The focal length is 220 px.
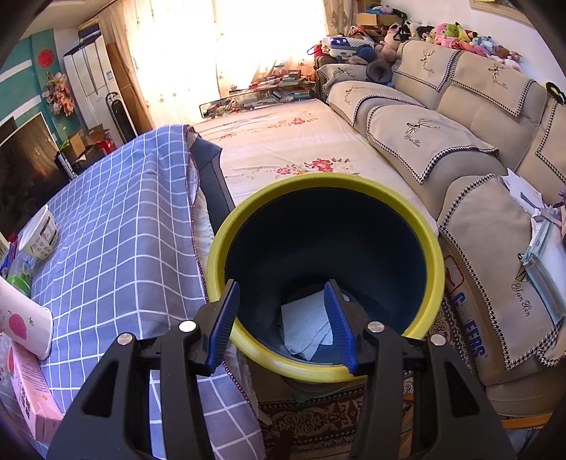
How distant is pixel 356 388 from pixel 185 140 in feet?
2.870

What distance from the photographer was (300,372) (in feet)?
0.435

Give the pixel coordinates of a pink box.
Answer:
[32,386]

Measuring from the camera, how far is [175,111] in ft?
7.040

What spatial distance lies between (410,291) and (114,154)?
0.523 m

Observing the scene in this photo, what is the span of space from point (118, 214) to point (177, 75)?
2632 millimetres

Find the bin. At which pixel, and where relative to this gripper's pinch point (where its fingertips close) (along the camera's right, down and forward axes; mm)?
[433, 248], offset (149, -20, 49)

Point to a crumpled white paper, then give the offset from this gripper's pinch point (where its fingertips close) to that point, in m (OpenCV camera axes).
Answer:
(304, 327), offset (0.041, 0.142, 0.246)

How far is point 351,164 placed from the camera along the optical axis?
1.097 meters

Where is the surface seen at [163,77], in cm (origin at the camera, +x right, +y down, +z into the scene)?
(-139.4, -182.1, 179.7)

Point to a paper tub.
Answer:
(39, 230)

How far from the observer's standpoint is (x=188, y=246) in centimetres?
23.3

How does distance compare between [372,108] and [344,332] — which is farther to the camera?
[372,108]

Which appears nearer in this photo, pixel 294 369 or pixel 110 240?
pixel 294 369

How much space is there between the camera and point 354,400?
0.562m

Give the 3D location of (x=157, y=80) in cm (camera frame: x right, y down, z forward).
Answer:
(-147.1, -179.4, 180.0)

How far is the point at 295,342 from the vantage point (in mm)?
361

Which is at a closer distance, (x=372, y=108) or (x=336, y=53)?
(x=372, y=108)

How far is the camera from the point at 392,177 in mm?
984

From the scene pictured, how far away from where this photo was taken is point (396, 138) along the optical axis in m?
0.873

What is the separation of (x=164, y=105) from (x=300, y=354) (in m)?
2.854

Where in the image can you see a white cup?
(25, 326)
